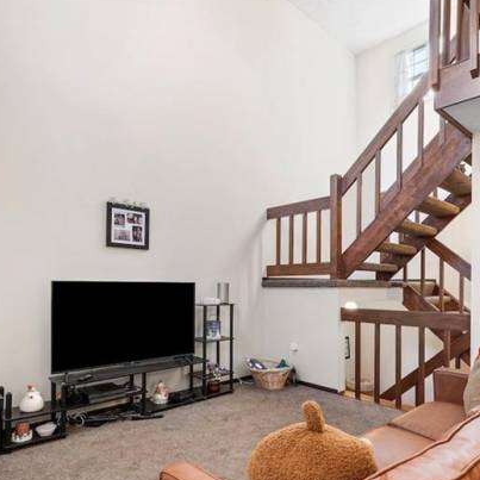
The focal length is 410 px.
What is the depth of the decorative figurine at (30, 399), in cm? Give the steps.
Edges: (31, 384), (31, 413)
Actual span ≈ 19.1 cm
Span in pixels = 413 - 384 = 29 px
Distance = focal length · actual span / span in pixels = 410 · 19.1 / 29 = 270.0 cm
